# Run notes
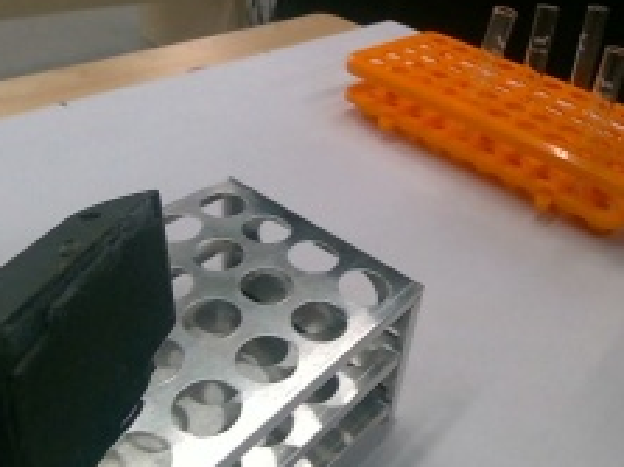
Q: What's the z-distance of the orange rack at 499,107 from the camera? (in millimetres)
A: 415
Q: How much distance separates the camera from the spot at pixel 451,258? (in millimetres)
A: 353
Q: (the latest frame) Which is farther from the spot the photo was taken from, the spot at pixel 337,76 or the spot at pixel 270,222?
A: spot at pixel 337,76
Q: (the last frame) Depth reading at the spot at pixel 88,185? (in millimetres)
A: 384
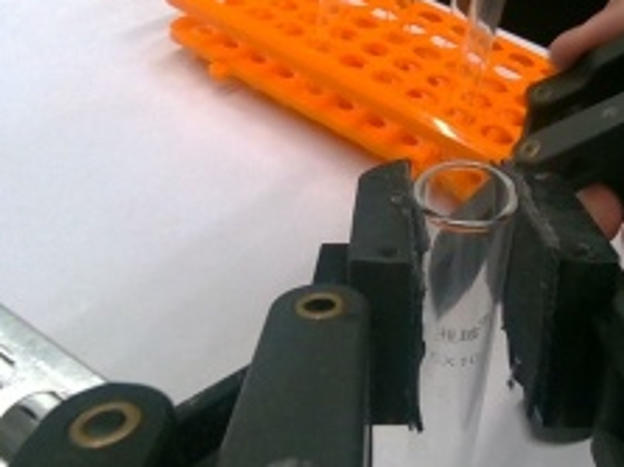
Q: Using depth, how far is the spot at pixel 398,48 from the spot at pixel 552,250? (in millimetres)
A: 294
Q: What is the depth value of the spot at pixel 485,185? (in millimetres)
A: 87
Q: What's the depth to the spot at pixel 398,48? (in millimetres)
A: 347
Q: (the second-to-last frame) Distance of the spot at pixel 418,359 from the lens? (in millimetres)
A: 290
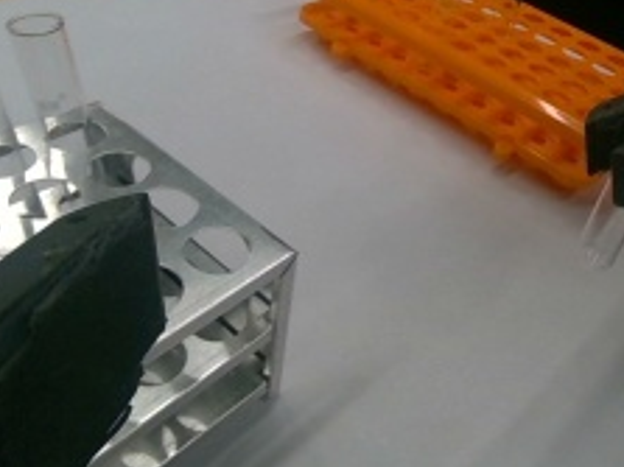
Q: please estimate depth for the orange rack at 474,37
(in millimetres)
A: 372
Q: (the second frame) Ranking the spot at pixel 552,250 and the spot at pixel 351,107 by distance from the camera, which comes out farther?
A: spot at pixel 351,107
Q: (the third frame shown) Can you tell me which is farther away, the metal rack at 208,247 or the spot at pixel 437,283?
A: spot at pixel 437,283
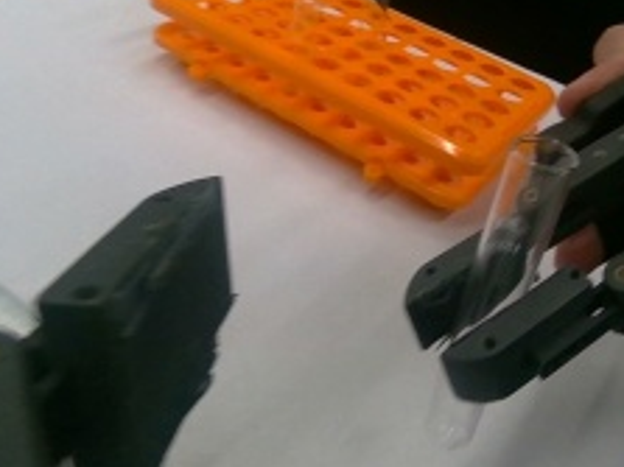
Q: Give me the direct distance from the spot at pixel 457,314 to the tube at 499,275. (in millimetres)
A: 18
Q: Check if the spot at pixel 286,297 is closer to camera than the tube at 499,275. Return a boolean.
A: false
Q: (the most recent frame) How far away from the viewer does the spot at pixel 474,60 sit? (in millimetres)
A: 377
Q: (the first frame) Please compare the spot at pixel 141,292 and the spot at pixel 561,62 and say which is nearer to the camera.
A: spot at pixel 141,292
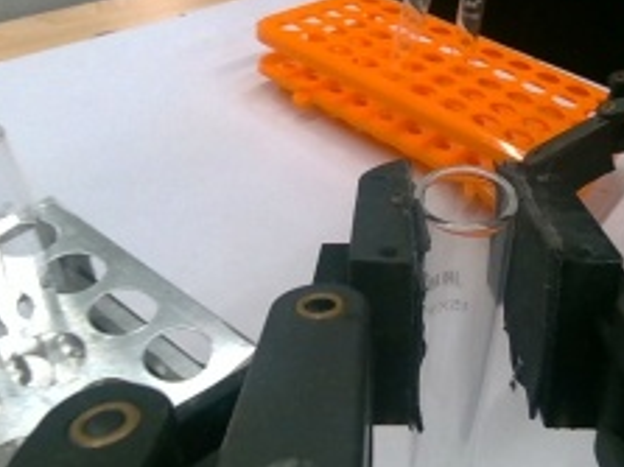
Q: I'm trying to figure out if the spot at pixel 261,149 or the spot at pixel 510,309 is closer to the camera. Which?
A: spot at pixel 510,309
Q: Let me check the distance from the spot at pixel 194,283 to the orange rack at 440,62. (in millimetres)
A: 217
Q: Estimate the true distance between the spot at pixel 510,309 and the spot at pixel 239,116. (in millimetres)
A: 342
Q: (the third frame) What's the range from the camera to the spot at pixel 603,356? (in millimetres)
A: 258
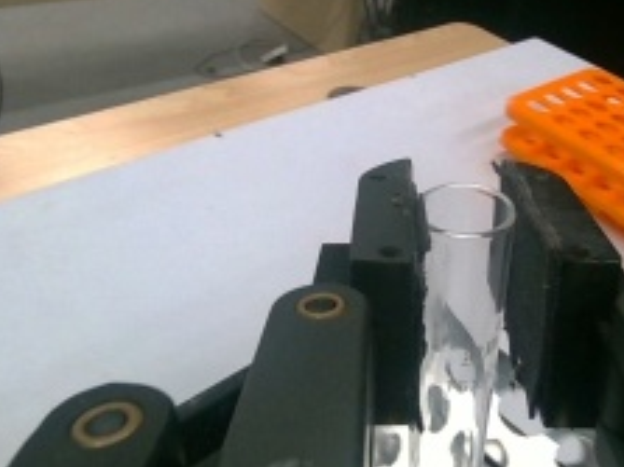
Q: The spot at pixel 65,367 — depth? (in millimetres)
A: 295
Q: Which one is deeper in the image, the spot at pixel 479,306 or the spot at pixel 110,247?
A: spot at pixel 110,247
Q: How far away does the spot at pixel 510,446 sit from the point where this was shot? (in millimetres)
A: 189
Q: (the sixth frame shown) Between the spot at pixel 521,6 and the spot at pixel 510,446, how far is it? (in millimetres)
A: 1358
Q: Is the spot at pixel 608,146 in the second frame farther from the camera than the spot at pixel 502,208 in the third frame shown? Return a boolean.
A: false
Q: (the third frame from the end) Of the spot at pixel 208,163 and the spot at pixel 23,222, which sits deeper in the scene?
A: spot at pixel 208,163
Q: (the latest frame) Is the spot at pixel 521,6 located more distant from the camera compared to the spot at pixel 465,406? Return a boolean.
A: true
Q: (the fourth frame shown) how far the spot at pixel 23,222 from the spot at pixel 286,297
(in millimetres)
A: 124
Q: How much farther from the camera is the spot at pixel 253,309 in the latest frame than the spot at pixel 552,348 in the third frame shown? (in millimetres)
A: 67
